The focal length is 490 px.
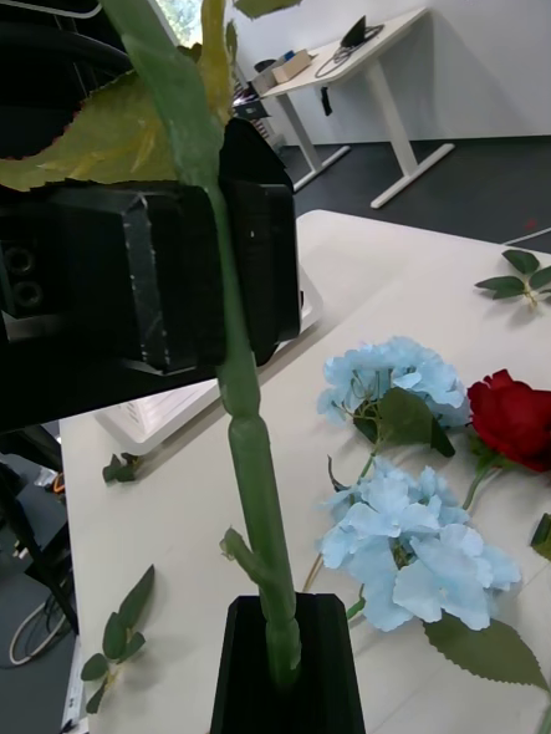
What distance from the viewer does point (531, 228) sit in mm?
1901

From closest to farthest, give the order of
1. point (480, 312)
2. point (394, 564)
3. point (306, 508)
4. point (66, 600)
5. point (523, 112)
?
point (394, 564), point (306, 508), point (480, 312), point (66, 600), point (523, 112)

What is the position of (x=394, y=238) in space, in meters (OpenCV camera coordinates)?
(0.204, -0.221, 0.835)

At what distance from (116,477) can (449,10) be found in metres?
2.568

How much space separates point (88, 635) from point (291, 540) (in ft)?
0.868

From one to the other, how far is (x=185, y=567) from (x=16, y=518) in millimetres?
975

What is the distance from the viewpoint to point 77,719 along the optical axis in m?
1.316

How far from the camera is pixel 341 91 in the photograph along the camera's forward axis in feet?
10.956

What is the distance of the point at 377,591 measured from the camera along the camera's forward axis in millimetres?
317

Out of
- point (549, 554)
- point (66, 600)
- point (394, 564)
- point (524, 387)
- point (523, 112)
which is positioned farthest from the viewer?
point (523, 112)

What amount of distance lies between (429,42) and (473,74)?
0.952ft

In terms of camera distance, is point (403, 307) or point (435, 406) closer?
point (435, 406)

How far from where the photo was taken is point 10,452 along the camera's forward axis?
1090 mm

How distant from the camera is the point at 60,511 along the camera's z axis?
74.17 inches

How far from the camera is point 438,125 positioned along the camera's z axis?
2798 millimetres

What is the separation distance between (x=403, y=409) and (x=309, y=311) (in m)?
0.307

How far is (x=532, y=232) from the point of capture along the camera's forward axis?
6.161 ft

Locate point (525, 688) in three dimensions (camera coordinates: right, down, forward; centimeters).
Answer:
(16.5, 21.3, 31.9)

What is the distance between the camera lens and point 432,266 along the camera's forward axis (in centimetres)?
72.0

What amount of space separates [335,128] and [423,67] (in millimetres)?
1208

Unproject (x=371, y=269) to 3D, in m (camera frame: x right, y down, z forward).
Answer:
(0.158, -0.161, 0.805)

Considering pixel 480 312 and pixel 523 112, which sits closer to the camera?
pixel 480 312

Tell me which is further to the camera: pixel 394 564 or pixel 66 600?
pixel 66 600
